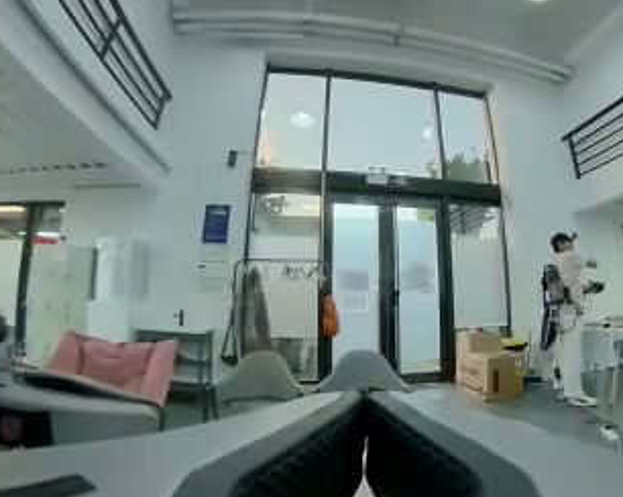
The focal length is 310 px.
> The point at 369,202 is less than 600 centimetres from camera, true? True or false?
true
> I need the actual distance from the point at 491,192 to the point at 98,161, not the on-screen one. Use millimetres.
My estimate is 4920 millimetres.
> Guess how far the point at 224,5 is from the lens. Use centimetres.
Roughly 371.2 centimetres from the viewpoint.
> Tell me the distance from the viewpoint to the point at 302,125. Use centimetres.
Close to 385.8 centimetres.
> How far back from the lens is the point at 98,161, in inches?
Approximately 120.8 inches.
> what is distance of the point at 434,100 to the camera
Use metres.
The camera is 4.037 metres from the point at 434,100.
